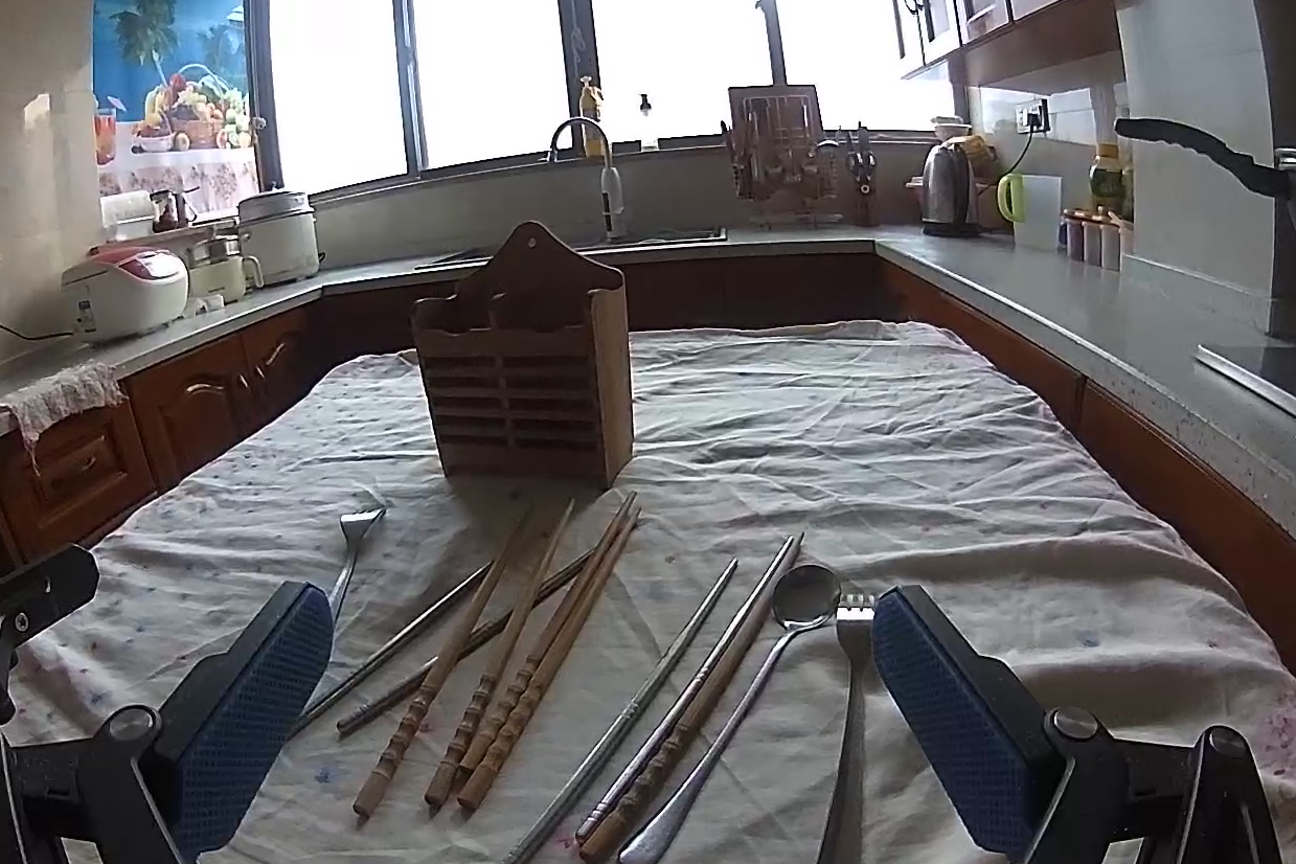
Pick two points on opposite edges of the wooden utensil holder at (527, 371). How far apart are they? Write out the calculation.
Real span ≈ 18.3 cm
Edges: (515, 228), (528, 477)
Apparent span = √((528 − 515)² + (477 − 228)²) = 249 px
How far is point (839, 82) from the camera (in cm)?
176.5
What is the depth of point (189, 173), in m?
1.745
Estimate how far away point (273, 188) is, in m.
2.147
